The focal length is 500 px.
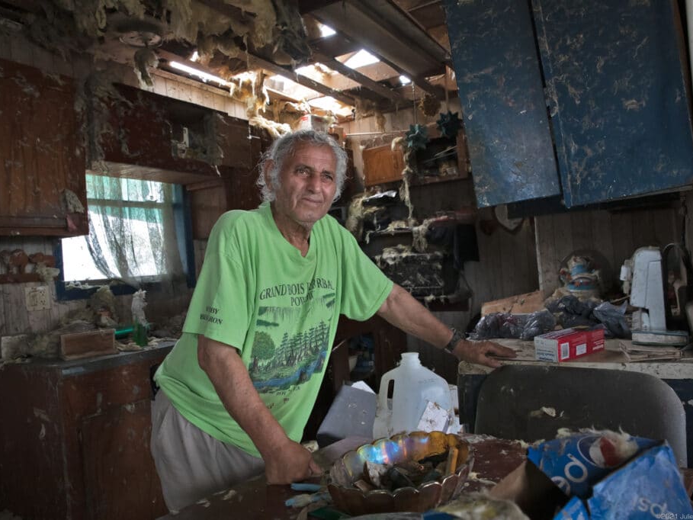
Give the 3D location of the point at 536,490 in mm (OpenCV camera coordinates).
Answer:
(292, 355, 776)

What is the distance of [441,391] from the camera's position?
182 centimetres

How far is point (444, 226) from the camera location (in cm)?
500

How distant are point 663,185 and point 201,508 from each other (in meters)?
2.12

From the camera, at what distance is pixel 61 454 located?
8.59 ft

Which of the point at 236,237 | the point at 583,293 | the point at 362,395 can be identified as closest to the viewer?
the point at 236,237

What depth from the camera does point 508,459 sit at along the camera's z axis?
128 centimetres

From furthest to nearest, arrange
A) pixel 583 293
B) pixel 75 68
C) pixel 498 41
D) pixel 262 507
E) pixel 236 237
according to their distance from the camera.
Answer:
1. pixel 75 68
2. pixel 583 293
3. pixel 498 41
4. pixel 236 237
5. pixel 262 507

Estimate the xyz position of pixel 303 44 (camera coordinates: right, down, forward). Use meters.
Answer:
(-0.29, -1.48, 3.44)

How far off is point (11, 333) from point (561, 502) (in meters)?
3.37

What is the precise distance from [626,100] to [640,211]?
1.32 m

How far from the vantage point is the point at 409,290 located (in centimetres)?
508

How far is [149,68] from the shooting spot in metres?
4.02

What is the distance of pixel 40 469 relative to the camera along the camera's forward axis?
2.70 meters

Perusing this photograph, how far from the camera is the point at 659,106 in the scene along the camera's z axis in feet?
6.95

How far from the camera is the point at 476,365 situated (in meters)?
2.17

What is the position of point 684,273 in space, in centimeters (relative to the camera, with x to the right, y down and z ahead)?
(163, 6, 245)

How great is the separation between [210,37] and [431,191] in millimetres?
2938

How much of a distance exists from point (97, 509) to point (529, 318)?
253 centimetres

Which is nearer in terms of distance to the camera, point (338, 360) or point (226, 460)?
point (226, 460)

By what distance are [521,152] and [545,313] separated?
82 cm

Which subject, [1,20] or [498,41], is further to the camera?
[1,20]

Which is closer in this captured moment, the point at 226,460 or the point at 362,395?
the point at 226,460
